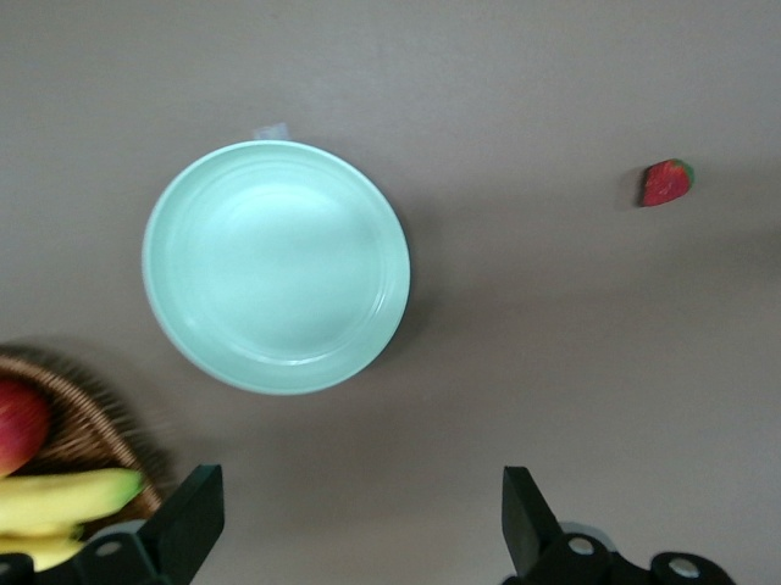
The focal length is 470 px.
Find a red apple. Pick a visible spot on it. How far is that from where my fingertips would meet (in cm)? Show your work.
Where the fingertips would meet: pixel (364, 476), depth ≈ 16.4 cm
Red apple: pixel (18, 422), depth ≈ 35.3 cm
Forward = object depth - fingertip depth = 35.3 - 16.4 = 18.9 cm
Right of the fingertips ≈ -27.3 cm
Down from the fingertips ≈ 3.2 cm
Straight-line distance = √(forward² + right² + down²) = √(18.9² + (-27.3)² + 3.2²) = 33.4 cm
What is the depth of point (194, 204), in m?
0.352
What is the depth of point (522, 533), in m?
0.124
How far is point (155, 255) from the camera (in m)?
0.352
